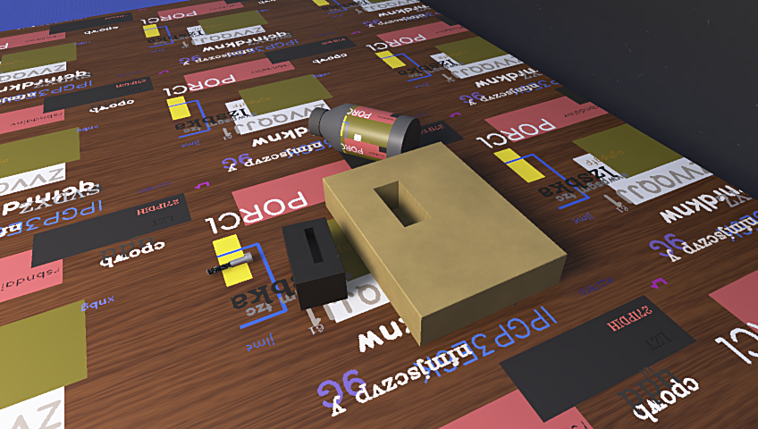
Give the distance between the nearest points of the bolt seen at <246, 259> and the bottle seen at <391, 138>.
6 inches
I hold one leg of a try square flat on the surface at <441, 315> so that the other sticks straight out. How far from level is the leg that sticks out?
0 deg
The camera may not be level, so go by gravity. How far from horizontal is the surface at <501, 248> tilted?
0 deg
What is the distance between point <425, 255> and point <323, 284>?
3 inches
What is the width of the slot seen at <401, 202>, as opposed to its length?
1 inch
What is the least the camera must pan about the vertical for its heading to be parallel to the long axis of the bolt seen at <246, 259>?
64 deg
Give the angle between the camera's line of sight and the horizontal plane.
41 deg
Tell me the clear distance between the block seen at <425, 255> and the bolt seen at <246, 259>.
3 inches
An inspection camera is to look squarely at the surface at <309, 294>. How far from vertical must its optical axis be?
90 deg
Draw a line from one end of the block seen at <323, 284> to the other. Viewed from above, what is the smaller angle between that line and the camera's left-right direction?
73 deg
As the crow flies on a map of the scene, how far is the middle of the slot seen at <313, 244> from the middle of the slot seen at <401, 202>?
3 inches
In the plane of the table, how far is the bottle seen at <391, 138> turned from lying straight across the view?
26 deg
